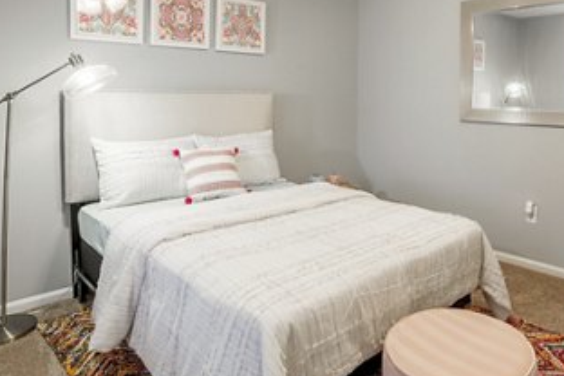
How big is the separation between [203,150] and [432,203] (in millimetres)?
2004

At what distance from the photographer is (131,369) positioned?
246 centimetres

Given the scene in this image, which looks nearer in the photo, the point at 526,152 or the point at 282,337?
the point at 282,337

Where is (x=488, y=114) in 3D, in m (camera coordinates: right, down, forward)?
(1.62, -0.57, 3.36)

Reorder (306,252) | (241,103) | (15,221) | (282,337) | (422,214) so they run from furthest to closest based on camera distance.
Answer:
(241,103)
(15,221)
(422,214)
(306,252)
(282,337)

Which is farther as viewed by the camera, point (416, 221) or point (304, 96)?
point (304, 96)

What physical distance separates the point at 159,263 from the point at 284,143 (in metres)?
2.21

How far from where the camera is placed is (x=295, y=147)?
165 inches

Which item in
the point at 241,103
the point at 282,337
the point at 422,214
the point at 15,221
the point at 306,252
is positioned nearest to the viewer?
the point at 282,337

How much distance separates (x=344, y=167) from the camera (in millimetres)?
4525

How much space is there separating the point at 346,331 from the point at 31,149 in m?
2.27

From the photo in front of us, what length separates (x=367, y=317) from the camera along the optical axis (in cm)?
180

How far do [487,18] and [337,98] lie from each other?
5.17 ft

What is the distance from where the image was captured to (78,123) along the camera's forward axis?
122 inches

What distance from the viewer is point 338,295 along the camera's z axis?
1.73 m

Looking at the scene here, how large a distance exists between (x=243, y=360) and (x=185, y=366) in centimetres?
37

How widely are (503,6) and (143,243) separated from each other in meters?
2.87

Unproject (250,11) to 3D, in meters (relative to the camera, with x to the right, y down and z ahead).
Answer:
(-0.22, -1.40, 3.69)

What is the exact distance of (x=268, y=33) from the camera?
152 inches

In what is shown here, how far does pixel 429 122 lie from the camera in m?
3.86

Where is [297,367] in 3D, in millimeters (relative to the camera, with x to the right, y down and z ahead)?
(69, 590, 1622)

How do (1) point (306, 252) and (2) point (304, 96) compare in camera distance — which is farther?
(2) point (304, 96)

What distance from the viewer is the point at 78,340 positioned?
2.78m
